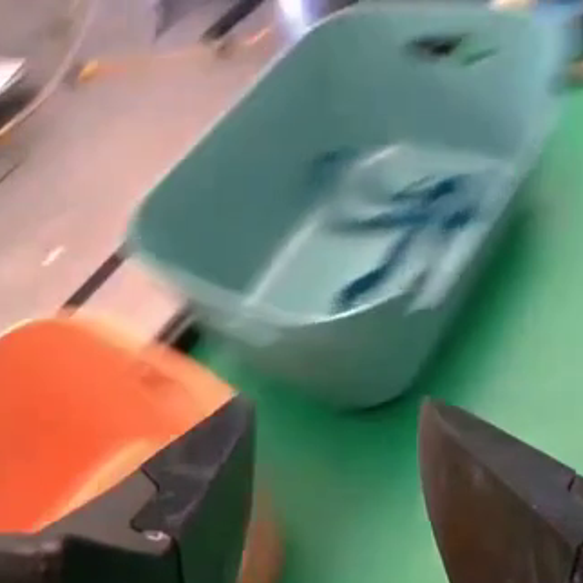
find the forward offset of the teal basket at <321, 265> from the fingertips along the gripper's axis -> 34.4 cm
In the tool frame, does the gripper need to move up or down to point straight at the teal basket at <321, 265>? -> down
